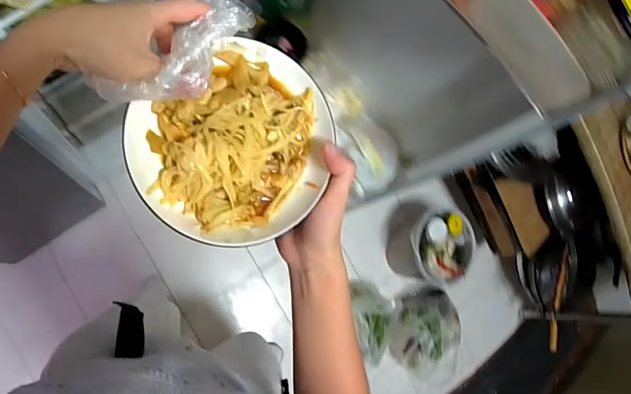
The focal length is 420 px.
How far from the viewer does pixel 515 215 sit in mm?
1336

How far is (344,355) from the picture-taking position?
0.405 meters

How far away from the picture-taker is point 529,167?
118.7 centimetres

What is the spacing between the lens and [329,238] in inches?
15.09

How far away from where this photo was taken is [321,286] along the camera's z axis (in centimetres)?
39.7

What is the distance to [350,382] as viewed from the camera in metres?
0.406

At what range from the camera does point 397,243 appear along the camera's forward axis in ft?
5.074

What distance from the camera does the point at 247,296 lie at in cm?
136.1
